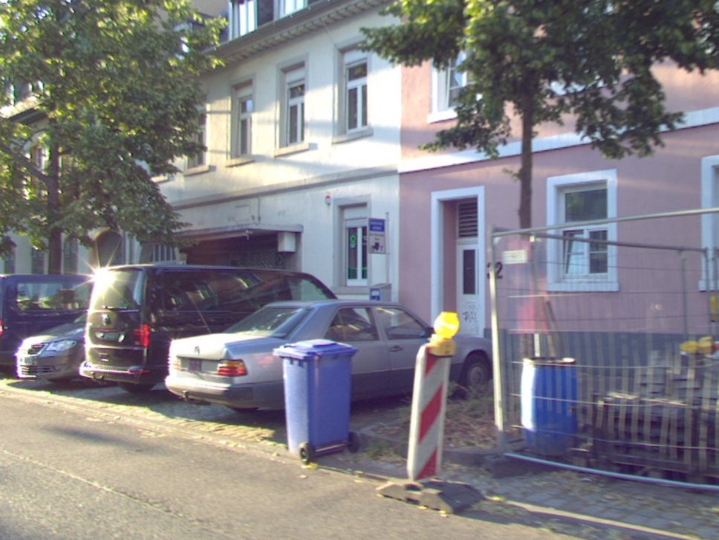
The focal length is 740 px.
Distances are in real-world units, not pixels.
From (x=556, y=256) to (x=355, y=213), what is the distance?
586cm

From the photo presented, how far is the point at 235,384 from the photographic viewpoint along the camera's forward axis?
8.08 meters

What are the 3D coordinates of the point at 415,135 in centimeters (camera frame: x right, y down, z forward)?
(123, -284, 1615)

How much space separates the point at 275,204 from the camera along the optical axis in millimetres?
19883

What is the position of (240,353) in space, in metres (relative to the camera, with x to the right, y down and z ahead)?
(-1.26, 0.87, 8.12)

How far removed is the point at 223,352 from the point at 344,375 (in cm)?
179

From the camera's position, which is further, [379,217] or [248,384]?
[379,217]

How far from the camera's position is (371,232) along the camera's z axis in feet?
52.4

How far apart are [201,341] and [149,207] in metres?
8.55

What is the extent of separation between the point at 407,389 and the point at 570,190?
5.88 m

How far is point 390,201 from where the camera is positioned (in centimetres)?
1670

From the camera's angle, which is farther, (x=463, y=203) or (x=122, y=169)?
(x=122, y=169)

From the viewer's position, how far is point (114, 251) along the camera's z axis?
27413 mm

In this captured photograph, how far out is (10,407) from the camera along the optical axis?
11064 mm

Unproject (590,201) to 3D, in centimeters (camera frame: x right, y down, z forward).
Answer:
(433, -126, 1357)

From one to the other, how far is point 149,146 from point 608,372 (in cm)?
1354

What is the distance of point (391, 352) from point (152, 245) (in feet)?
45.7

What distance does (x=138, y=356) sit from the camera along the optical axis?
10408mm

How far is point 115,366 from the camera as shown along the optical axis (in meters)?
10.4

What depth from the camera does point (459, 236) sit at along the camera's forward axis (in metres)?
16.0

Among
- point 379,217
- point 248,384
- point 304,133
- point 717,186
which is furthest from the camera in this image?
point 304,133

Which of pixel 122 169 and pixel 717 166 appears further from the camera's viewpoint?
pixel 122 169

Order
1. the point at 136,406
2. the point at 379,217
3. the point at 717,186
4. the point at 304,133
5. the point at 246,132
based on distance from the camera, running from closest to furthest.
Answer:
1. the point at 136,406
2. the point at 717,186
3. the point at 379,217
4. the point at 304,133
5. the point at 246,132
